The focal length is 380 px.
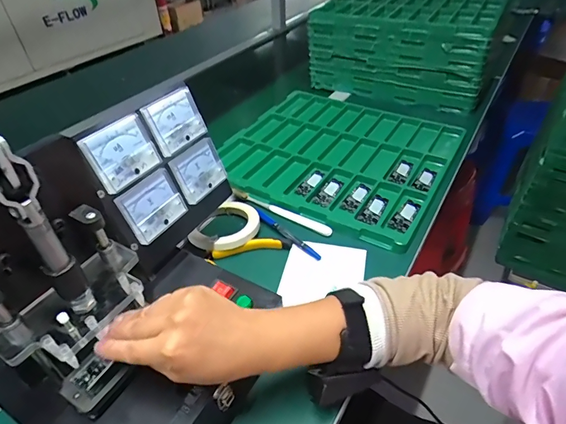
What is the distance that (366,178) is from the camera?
663 millimetres

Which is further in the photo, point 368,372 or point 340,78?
point 340,78

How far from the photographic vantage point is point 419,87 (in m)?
0.898

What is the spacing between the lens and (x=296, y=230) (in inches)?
22.91

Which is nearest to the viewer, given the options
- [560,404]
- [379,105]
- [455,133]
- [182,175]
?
[560,404]

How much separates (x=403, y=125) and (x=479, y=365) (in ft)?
2.055

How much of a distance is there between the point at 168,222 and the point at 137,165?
70 millimetres

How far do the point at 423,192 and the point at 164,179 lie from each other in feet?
1.367

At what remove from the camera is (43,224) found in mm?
249

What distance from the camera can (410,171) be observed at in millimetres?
675

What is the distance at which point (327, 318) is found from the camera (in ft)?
1.122

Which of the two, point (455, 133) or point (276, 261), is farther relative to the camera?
point (455, 133)

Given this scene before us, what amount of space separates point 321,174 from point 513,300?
418 millimetres

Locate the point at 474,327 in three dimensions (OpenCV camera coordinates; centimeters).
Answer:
(16.0, 9.7, 31.7)

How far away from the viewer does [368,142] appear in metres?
0.767

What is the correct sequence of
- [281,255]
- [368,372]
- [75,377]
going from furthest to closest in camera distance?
[281,255] > [368,372] > [75,377]

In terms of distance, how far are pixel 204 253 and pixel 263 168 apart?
30.1cm

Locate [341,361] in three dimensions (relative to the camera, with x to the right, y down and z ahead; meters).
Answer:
(0.053, 0.134, 0.342)

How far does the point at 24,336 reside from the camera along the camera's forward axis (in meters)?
0.279

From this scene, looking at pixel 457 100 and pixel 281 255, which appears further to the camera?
pixel 457 100

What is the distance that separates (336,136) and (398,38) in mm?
285

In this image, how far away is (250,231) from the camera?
53.6cm

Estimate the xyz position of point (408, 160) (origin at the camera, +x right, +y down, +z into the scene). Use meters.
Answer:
(0.237, -0.097, 0.718)
